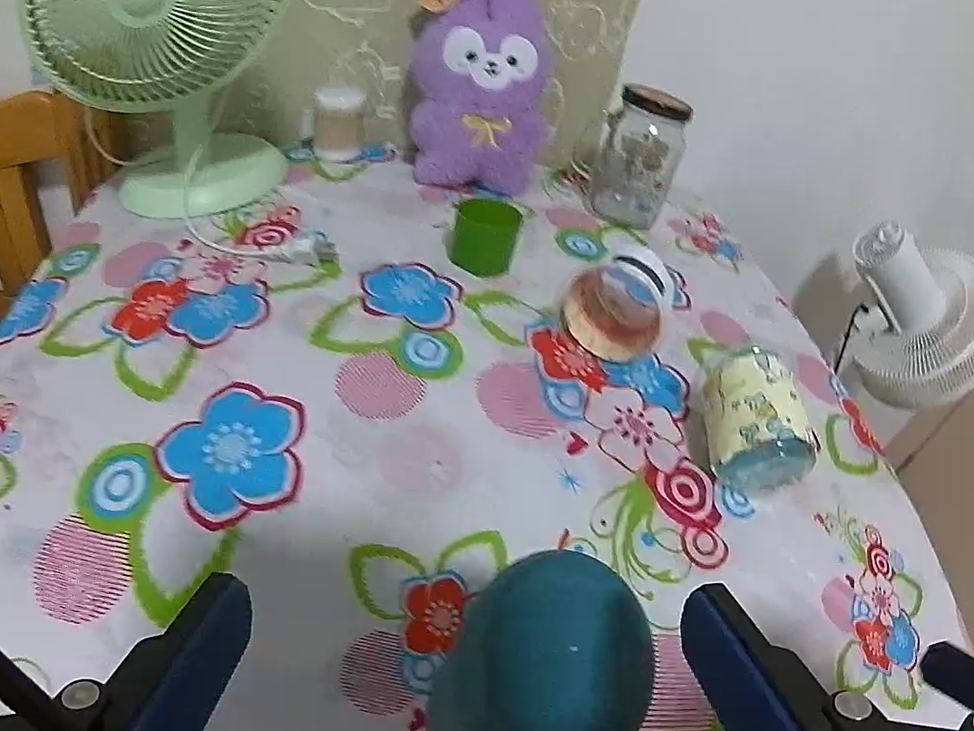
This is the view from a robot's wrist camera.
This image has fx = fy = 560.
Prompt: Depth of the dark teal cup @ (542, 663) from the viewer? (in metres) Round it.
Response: Somewhere near 0.13 m.

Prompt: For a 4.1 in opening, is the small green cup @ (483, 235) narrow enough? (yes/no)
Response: yes

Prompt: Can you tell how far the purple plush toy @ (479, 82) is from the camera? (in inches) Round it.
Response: 18 in.

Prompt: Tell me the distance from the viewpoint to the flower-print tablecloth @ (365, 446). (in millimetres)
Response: About 302 mm.

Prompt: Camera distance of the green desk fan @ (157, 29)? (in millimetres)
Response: The green desk fan @ (157, 29) sits about 276 mm away.

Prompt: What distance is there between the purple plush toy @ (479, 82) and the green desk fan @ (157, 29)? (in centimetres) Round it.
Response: It's about 30 cm.

